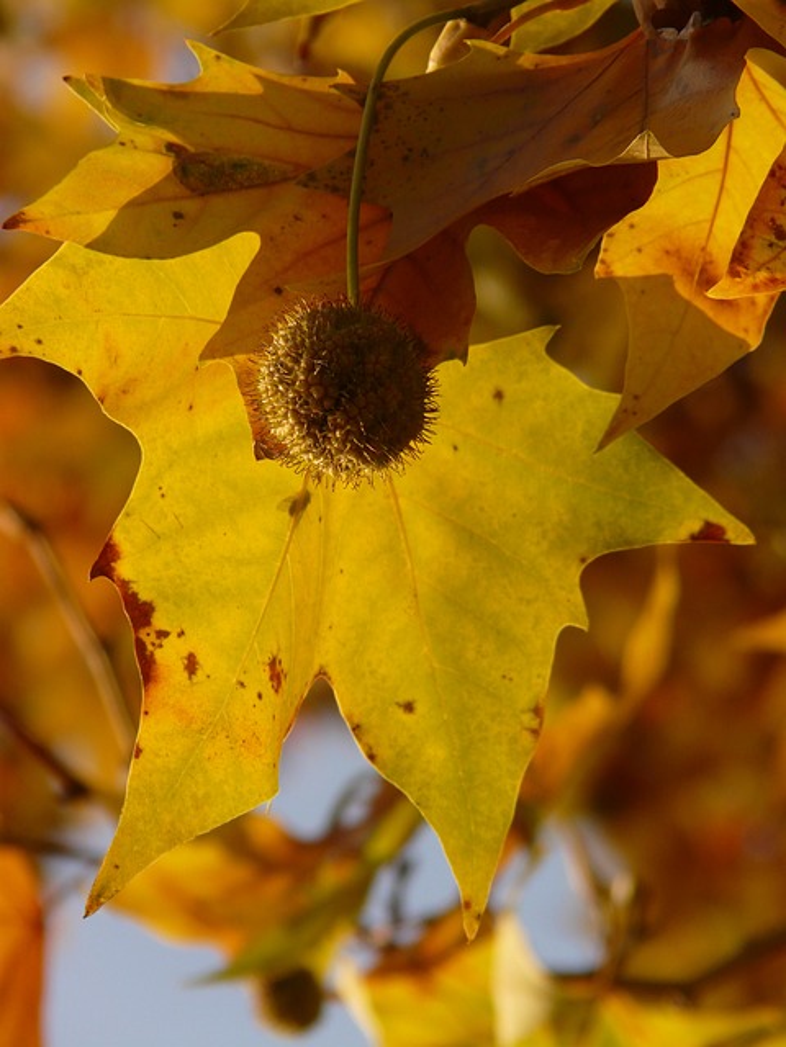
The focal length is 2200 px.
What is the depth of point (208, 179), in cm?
33.7
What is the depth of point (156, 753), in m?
0.341
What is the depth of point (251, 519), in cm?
35.6
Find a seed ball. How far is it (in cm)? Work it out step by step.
Pixel: (344, 390)
Opposite edges: (285, 313), (402, 465)
Size in pixels = sqrt((402 - 285)^2 + (465 - 313)^2) = 192 px
True size ≈ 3.0 cm
Distance from the camera = focal length * true size / size in pixels = 2200 * 3.0 / 192 = 34.4 cm
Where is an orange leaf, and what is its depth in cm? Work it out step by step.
Pixel: (539, 121)
Opposite edges: (303, 184), (758, 40)
Size in pixels = sqrt((758 - 303)^2 + (184 - 40)^2) = 477 px
True size ≈ 7.2 cm
Distance from the camera = focal length * true size / size in pixels = 2200 * 7.2 / 477 = 33.2 cm
